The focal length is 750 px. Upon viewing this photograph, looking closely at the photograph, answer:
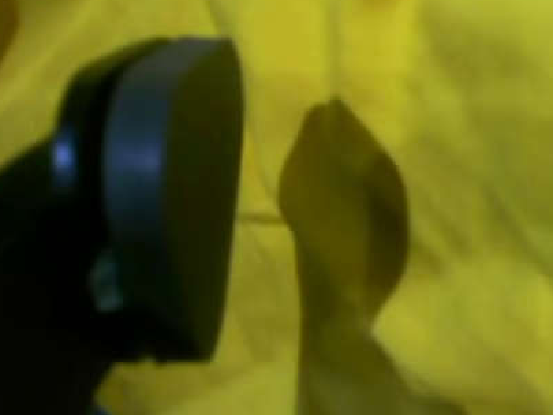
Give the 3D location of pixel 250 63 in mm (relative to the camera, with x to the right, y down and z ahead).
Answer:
(-4, -28, 144)

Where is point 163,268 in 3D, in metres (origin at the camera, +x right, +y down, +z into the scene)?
(-0.012, 0.006, 0.085)

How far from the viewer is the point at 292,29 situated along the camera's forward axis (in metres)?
0.137

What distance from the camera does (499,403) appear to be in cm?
12.0

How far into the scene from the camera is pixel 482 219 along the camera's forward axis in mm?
117

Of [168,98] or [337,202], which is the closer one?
[168,98]

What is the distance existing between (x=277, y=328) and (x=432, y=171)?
0.050 m

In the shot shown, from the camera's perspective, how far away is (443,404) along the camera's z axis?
0.421 ft

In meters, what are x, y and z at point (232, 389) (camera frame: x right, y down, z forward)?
(-0.008, 0.038, 0.164)

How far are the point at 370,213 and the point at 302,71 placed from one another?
2.9 centimetres

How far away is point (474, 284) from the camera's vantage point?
0.396ft

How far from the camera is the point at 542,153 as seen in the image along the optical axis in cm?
10.5

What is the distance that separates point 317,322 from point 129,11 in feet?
0.262

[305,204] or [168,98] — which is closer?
[168,98]

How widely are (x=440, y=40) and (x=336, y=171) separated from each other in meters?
0.032

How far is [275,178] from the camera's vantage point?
146 mm

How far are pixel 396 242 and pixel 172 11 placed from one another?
69 mm

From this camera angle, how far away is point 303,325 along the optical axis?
0.149 meters

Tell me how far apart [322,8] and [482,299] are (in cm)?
5.8

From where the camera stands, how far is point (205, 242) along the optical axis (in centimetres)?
9.5
